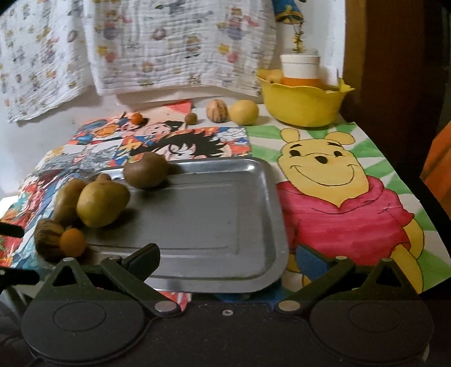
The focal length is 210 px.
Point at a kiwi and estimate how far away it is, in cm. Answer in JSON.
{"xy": [146, 170], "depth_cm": 25.5}
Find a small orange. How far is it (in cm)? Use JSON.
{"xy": [72, 242], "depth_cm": 18.3}
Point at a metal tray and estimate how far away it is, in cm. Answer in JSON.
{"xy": [214, 220], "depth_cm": 23.0}
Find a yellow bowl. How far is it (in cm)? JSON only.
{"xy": [303, 103], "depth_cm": 34.7}
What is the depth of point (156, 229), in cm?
22.6
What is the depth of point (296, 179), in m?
0.285
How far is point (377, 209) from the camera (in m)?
0.229
